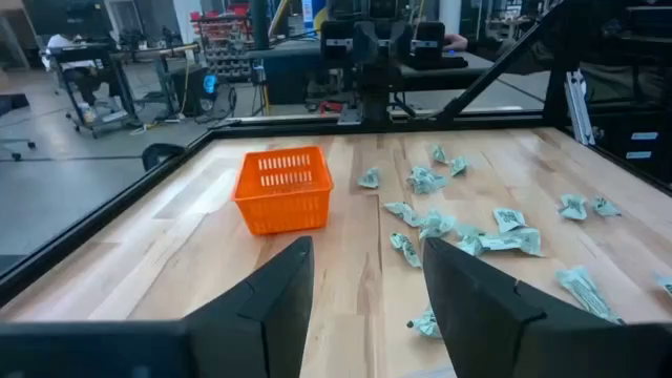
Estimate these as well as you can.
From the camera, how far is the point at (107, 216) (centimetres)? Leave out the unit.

37.4

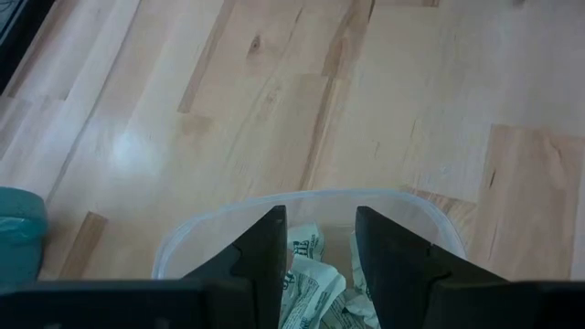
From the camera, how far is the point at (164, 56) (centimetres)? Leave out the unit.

25.9

